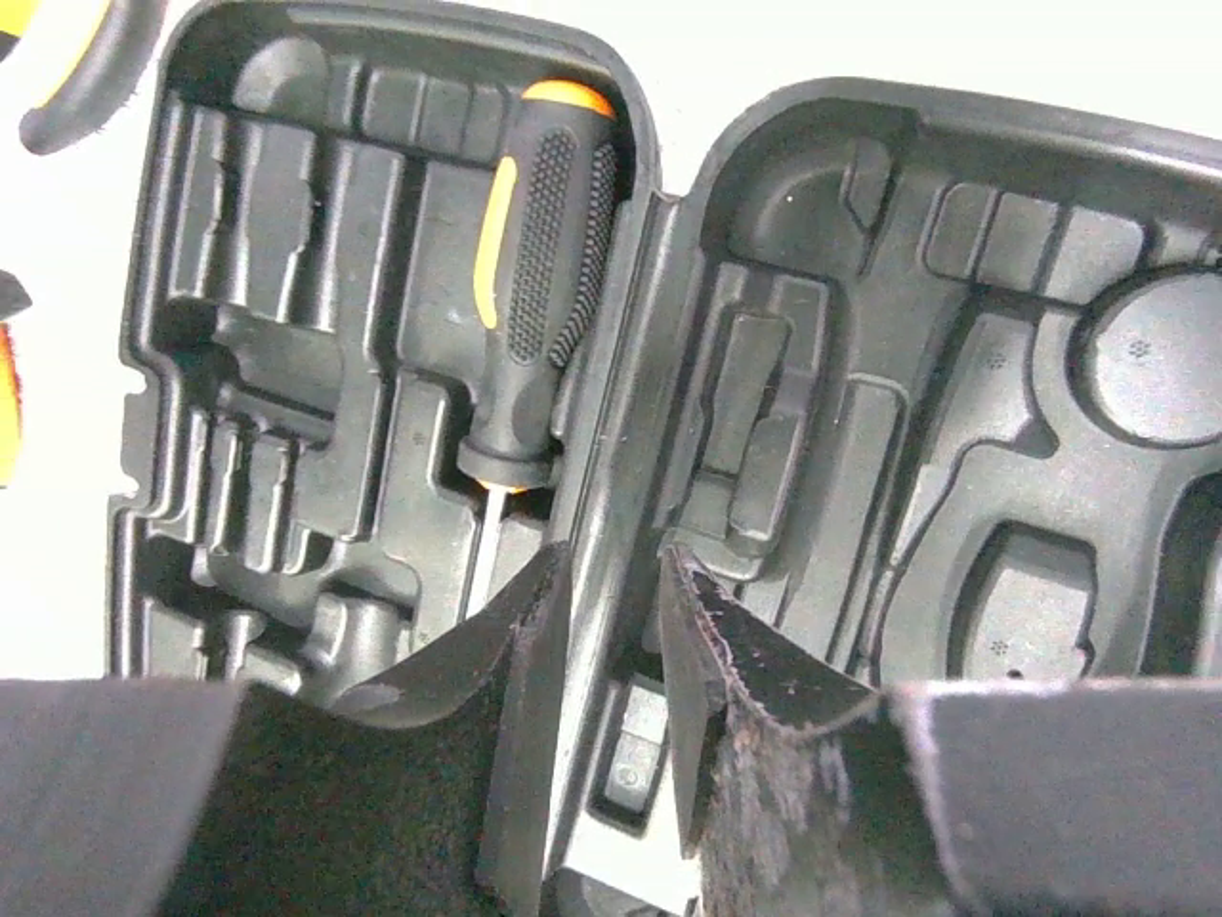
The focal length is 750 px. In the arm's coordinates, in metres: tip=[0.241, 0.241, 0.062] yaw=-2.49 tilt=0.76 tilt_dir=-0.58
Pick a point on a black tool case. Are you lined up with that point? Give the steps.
Black tool case: at (902, 371)
Spot straight below the gripper: (656, 523)
Gap right in the picture ≈ 0.055 m
Gap up in the picture ≈ 0.036 m
Picture right, in the arm's axes = (cos(yaw), sin(yaw)) = (cos(-2.49), sin(-2.49)) = (-0.795, -0.606)
Picture up, in the arm's axes = (-sin(yaw), cos(yaw)) = (0.606, -0.795)
Move = gap right × picture right + gap up × picture up = 0.055 × (-0.795, -0.606) + 0.036 × (0.606, -0.795) = (-0.022, -0.062) m
Goal = tip + move = (0.241, 0.241) + (-0.022, -0.062) = (0.219, 0.179) m
Length of the move = √((-0.022)² + (-0.062)²) = 0.066 m
Lined up (within 0.02 m)? 0.066 ≥ 0.02, so no
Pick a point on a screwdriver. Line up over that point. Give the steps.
Screwdriver: at (545, 237)
Spot straight below the gripper: (656, 523)
Gap right in the picture ≈ -0.024 m
Gap up in the picture ≈ 0.066 m
Picture right, in the arm's axes = (cos(yaw), sin(yaw)) = (cos(-2.49), sin(-2.49)) = (-0.795, -0.606)
Picture up, in the arm's axes = (-sin(yaw), cos(yaw)) = (0.606, -0.795)
Move = gap right × picture right + gap up × picture up = -0.024 × (-0.795, -0.606) + 0.066 × (0.606, -0.795) = (0.059, -0.038) m
Goal = tip + move = (0.241, 0.241) + (0.059, -0.038) = (0.300, 0.203) m
Length of the move = √(0.059² + (-0.038)²) = 0.070 m
Already lined up (within 0.02 m)? 0.070 ≥ 0.02, so no
